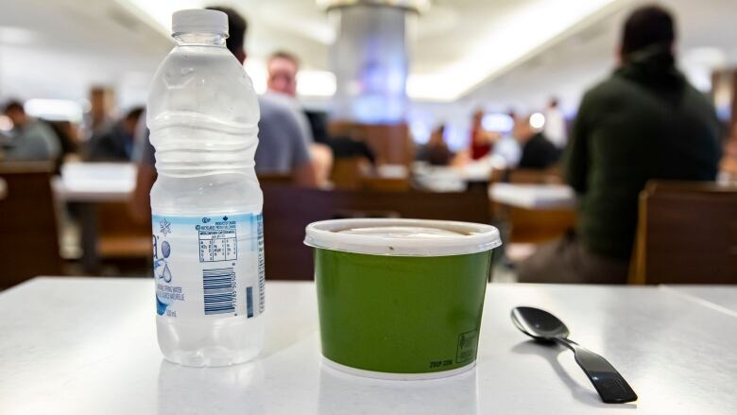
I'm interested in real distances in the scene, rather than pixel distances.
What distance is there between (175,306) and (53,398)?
118 mm

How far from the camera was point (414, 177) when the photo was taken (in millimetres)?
4910

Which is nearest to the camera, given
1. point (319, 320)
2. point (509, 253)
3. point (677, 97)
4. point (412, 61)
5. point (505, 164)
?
point (319, 320)

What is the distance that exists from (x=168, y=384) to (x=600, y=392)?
368 mm

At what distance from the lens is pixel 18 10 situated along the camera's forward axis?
24.3 feet

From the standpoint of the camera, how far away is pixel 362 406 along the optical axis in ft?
1.55

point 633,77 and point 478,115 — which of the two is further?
point 478,115

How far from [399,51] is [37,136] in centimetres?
466

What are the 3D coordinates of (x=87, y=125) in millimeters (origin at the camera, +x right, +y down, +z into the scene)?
(-7565, -2212, 15914)

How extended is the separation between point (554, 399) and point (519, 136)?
25.4ft

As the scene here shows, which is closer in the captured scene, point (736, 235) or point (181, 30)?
point (181, 30)

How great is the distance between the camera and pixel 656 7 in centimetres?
210

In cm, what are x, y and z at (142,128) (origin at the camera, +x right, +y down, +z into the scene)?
(-80, -28, 208)

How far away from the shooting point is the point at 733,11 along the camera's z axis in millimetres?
7016

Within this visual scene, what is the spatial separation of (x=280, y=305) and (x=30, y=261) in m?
1.53

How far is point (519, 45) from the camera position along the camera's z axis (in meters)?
10.4

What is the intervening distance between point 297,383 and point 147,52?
11.2 m

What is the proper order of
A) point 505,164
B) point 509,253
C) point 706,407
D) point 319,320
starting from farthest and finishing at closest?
1. point 505,164
2. point 509,253
3. point 319,320
4. point 706,407

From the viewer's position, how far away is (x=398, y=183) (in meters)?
3.81

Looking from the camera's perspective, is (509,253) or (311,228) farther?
(509,253)

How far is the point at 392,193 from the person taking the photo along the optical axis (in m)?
1.27

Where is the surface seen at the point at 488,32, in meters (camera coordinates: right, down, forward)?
(1.98, -2.90, 9.80)

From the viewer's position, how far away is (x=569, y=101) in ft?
56.5
